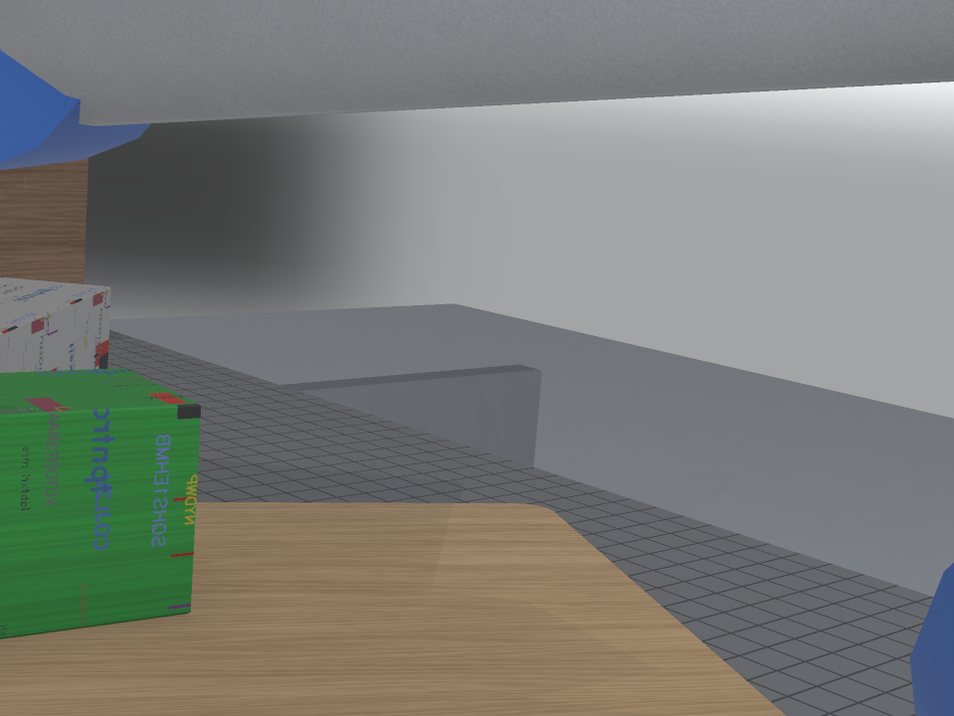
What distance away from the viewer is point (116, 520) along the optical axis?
0.544 m

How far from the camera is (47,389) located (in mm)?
558

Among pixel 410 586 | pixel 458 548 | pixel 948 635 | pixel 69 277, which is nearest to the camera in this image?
pixel 948 635

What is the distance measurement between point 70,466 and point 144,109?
215 millimetres

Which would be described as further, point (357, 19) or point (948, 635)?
point (357, 19)

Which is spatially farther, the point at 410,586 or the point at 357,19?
the point at 410,586

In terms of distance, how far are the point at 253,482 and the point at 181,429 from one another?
21.1 cm

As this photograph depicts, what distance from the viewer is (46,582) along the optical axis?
20.98 inches

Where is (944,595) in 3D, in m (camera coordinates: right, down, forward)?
(0.082, 0.042, 0.275)

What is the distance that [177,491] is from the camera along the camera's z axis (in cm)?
55.5

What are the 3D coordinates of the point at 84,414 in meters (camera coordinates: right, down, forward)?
(-0.133, 0.019, 0.530)

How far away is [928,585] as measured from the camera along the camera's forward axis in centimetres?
323.7

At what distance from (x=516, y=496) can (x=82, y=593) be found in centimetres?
27.9

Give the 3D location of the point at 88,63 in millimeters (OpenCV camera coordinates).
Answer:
(-84, -64, 337)

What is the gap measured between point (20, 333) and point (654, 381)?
4777mm

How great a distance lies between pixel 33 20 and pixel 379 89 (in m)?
0.089

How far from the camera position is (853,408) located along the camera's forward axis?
514.7 centimetres

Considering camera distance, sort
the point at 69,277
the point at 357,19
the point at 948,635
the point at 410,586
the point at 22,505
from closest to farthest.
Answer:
the point at 948,635 → the point at 357,19 → the point at 22,505 → the point at 410,586 → the point at 69,277

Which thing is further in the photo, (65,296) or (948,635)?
(65,296)

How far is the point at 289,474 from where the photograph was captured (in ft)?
2.558

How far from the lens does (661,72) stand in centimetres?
26.5

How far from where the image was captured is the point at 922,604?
2.143 ft

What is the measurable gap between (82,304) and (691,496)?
3.191 meters
